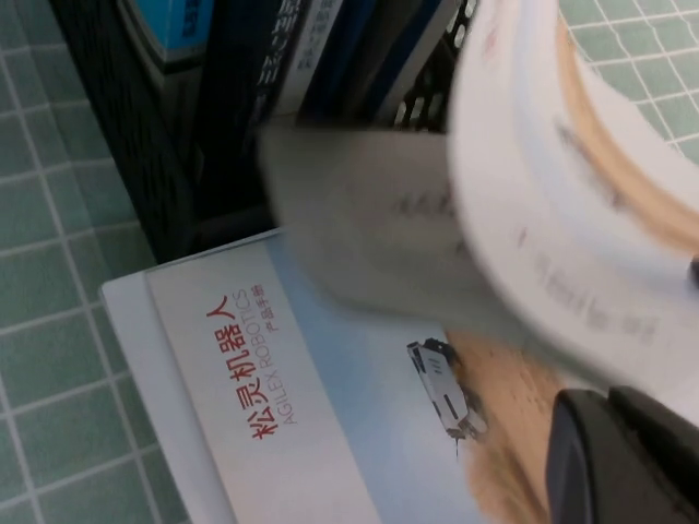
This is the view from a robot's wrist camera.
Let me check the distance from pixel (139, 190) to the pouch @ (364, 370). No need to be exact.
I can't tell, because I don't see any pouch.

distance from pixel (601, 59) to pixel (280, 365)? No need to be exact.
43cm or so.

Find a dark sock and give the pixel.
This photo doesn't show any dark sock.

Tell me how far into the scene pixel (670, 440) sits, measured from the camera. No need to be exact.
I'd estimate 9cm.

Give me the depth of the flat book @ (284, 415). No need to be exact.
About 30cm.

